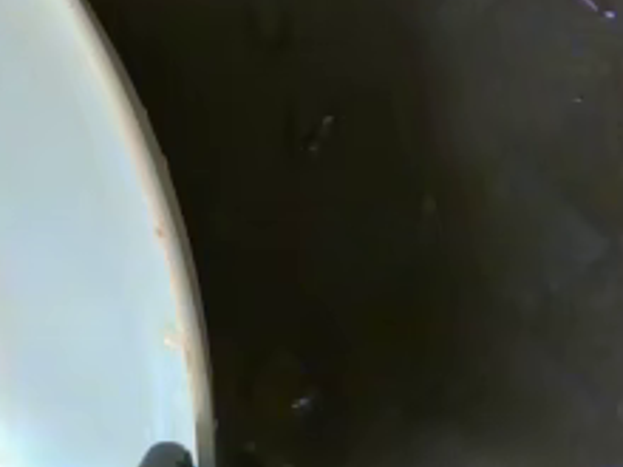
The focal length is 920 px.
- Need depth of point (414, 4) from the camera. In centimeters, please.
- It's 10.0 centimeters away.
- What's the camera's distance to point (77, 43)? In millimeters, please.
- That's 104 millimeters.
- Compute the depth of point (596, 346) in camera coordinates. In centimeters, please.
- Close to 10.1 centimeters.
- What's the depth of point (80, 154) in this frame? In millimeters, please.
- Maybe 106 millimeters.
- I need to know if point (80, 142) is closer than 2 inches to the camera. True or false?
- false
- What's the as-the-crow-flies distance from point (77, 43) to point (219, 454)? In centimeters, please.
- About 4.9 centimeters, straight-line.
